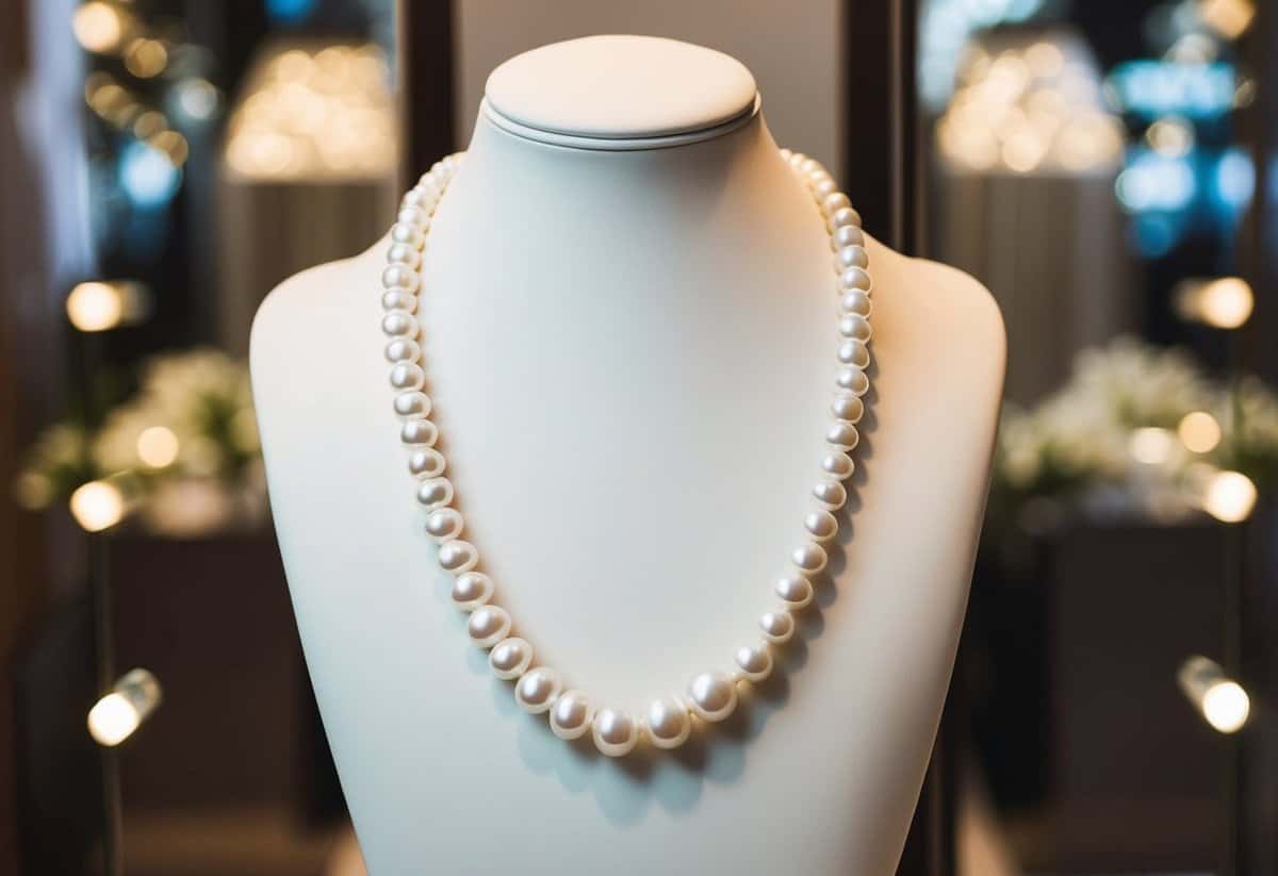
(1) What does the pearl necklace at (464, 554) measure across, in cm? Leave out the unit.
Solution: 15.0
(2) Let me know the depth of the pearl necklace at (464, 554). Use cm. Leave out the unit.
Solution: 67.6
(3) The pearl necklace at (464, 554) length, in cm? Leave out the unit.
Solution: 22.0
